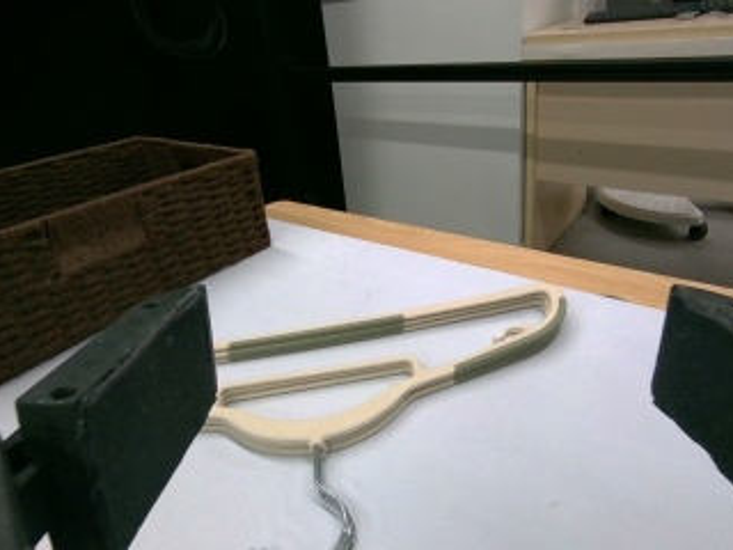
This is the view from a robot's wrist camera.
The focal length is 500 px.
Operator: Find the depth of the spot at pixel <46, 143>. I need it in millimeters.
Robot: 1191mm
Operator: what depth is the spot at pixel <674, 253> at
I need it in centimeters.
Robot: 163.3cm
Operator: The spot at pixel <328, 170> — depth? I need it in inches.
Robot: 72.2in
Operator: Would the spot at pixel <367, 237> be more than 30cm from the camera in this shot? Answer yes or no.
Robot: yes
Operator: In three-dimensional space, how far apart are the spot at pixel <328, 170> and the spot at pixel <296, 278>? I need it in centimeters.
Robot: 135.3cm
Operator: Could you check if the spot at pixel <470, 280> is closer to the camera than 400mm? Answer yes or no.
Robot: no
